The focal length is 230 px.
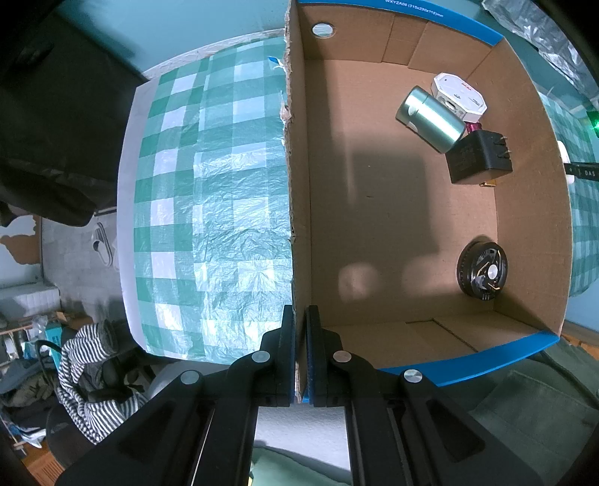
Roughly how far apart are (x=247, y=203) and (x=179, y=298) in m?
0.126

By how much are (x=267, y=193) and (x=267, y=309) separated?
0.358ft

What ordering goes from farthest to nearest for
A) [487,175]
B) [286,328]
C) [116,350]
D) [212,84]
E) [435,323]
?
[116,350] → [212,84] → [435,323] → [487,175] → [286,328]

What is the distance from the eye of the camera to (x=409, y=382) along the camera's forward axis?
2.45 inches

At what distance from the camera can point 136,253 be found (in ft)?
0.732

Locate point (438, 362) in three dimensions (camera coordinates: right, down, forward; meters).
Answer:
(0.087, 0.069, 0.111)

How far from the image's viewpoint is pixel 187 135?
0.212 meters

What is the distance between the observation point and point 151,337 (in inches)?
8.88

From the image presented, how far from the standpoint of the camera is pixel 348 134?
197mm

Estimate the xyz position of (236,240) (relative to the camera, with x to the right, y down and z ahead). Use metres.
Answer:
(-0.058, -0.010, 0.211)

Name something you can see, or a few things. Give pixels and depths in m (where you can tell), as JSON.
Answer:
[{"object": "black plug adapter", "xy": [479, 157], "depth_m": 0.136}, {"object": "black round fan", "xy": [483, 270], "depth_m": 0.164}, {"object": "silver-green cylinder", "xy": [431, 118], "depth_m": 0.155}, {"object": "open cardboard box", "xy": [298, 187]}]

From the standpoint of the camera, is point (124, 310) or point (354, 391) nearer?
point (354, 391)

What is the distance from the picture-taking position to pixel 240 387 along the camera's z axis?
6.3 cm

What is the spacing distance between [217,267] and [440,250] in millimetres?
219

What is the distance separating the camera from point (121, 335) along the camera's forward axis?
63.8 cm

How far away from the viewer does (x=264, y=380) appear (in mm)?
73

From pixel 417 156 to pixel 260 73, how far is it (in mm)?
195

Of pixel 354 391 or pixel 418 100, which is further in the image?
pixel 418 100
